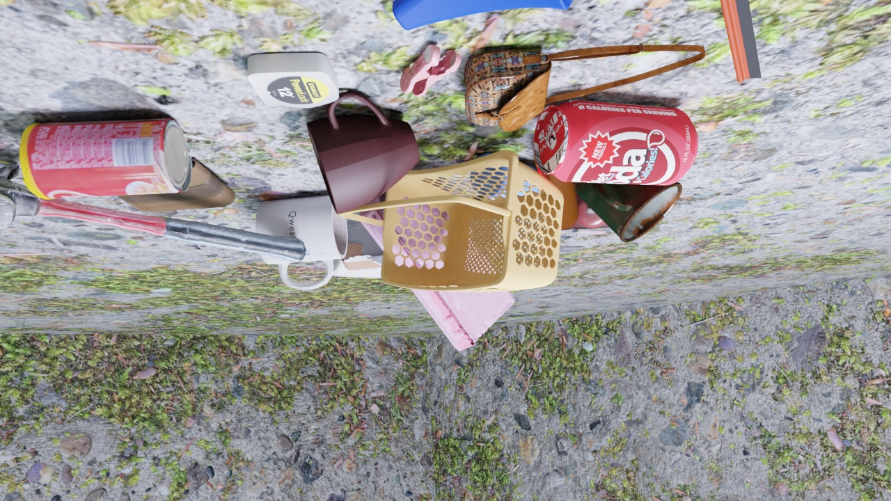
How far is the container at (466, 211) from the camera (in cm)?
63.4
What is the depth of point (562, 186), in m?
0.699
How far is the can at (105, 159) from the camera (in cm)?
56.6
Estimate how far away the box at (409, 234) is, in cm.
90.9
